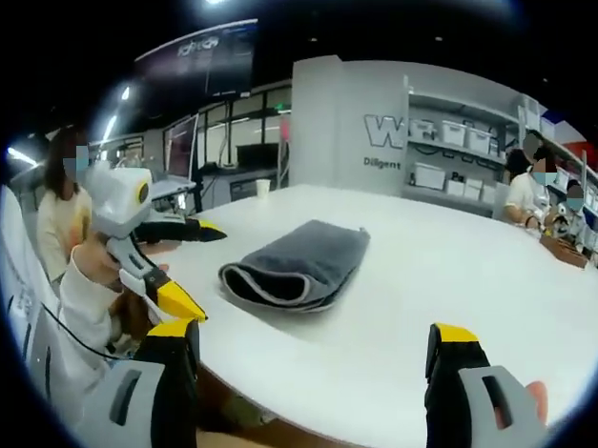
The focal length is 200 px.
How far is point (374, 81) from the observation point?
2208 millimetres

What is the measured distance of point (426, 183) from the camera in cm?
202.1

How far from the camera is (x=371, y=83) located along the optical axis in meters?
2.236

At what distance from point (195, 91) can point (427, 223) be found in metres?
0.973

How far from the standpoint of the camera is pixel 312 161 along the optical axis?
2906mm

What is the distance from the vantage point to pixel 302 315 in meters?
0.265

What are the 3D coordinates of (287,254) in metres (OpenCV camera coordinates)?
(-0.022, 0.057, 0.382)

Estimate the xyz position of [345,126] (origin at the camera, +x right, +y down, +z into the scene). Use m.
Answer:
(0.656, -1.416, 2.616)

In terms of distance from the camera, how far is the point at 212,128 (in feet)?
14.032

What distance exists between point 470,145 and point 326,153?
1.969 m

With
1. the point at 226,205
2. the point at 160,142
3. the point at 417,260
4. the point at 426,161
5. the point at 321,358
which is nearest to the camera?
the point at 321,358

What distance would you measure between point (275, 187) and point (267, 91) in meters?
2.112

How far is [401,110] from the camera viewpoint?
2190 millimetres

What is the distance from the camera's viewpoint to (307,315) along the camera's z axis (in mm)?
265

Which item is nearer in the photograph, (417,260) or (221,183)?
(417,260)

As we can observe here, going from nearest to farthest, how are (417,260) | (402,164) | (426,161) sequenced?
(417,260) < (402,164) < (426,161)

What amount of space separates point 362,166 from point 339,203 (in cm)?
206.4

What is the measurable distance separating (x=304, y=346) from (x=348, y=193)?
1.012m

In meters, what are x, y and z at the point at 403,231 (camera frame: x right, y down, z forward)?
(0.336, 0.021, 0.587)

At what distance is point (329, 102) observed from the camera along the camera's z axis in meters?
2.536

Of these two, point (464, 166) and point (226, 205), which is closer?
point (226, 205)

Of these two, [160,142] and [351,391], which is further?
[160,142]

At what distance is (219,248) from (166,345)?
417 mm
